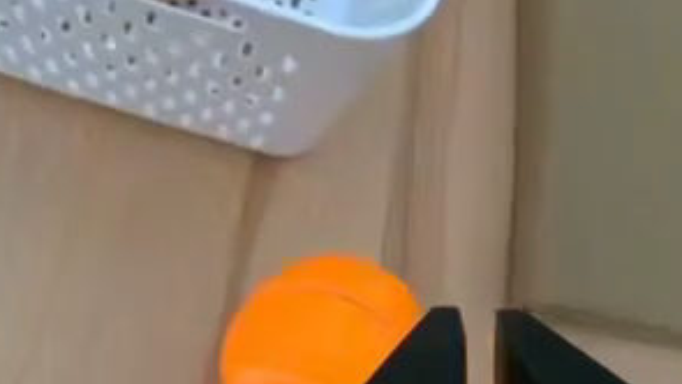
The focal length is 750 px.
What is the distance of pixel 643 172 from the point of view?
0.28 metres

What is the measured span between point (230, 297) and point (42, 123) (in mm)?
77

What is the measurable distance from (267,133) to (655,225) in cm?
15.2

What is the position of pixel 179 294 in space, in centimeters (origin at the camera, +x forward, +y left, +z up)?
(22.6, 4.7, -3.1)

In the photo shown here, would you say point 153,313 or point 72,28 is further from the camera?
point 153,313

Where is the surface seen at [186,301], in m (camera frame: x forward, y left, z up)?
(0.226, 0.045, -0.033)

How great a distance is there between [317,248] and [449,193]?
0.05 metres

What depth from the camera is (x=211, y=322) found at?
0.739 feet

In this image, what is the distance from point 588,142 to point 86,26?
17.6 centimetres

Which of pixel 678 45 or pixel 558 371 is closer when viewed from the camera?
pixel 558 371

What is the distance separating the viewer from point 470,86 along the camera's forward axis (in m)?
0.29

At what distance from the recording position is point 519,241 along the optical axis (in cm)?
26.0

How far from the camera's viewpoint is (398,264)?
24.9cm

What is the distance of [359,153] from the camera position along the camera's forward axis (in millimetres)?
262

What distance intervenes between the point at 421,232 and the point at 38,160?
122mm

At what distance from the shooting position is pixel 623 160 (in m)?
0.28

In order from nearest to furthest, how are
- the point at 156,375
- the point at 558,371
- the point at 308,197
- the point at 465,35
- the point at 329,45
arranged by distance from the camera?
the point at 558,371 < the point at 329,45 < the point at 156,375 < the point at 308,197 < the point at 465,35

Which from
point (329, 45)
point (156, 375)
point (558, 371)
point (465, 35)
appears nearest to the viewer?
point (558, 371)

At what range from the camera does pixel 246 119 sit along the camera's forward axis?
8.92 inches

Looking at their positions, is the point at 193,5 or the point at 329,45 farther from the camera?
the point at 193,5

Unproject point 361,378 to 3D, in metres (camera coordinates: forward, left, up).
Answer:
(0.181, -0.005, -0.045)

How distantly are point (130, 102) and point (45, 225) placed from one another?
43mm

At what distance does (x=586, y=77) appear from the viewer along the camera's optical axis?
0.931 ft
